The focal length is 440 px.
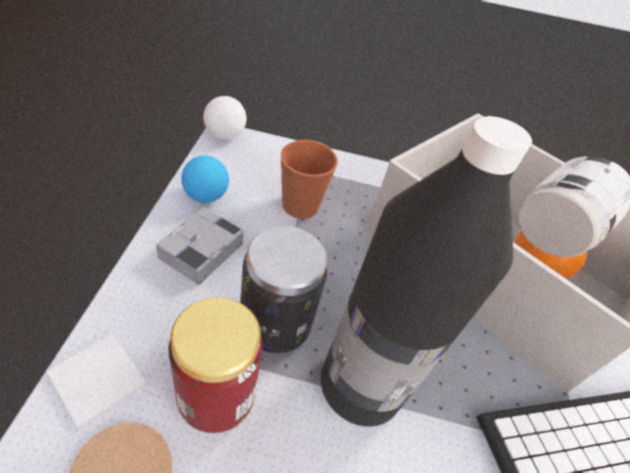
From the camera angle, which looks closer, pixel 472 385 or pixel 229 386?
pixel 229 386

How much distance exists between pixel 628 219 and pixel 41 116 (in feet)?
7.988

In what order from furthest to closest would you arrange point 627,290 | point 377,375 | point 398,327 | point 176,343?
point 627,290
point 377,375
point 176,343
point 398,327

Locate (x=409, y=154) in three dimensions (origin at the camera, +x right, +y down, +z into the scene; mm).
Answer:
(116, -102, 554)

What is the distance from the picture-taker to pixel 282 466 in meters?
0.399

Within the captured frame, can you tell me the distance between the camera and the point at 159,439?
1.283ft

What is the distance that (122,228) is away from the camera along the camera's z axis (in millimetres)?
1745

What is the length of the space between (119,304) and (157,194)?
1.525 metres

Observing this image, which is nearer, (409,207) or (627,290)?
(409,207)

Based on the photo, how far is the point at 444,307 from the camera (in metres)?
0.284

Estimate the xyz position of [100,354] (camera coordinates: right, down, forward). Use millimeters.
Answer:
(-216, 119, 431)

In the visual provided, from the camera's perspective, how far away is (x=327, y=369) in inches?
16.94

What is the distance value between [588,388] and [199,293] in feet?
1.479

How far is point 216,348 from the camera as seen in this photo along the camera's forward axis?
0.335 m

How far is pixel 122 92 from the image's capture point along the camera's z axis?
7.866ft

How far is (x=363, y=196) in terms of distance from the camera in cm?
67.1

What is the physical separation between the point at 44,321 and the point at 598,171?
1563 millimetres
